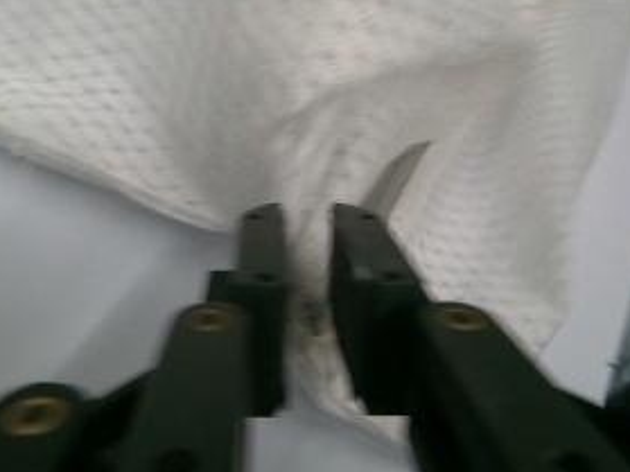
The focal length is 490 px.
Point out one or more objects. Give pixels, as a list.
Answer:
- mesh (310, 296)

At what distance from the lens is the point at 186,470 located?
0.050 metres

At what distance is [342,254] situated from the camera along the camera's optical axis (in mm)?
94

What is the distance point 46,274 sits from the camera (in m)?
0.136

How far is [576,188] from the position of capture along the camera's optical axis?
213 mm

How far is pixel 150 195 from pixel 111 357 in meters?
0.047

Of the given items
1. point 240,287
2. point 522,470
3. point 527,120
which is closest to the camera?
point 522,470

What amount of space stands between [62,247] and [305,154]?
0.078 m

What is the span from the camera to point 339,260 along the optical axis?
3.81 inches

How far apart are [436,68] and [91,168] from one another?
4.29 inches

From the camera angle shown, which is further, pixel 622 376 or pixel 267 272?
pixel 622 376

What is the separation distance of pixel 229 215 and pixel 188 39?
48 mm

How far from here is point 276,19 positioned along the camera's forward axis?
0.419 feet

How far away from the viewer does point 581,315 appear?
0.188 m

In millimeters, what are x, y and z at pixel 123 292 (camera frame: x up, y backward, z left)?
(-17, -141, 57)

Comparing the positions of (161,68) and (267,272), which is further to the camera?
(161,68)

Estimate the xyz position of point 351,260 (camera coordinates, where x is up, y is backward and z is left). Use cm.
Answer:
(-0.4, -8.8, -0.6)

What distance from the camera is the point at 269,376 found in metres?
0.084
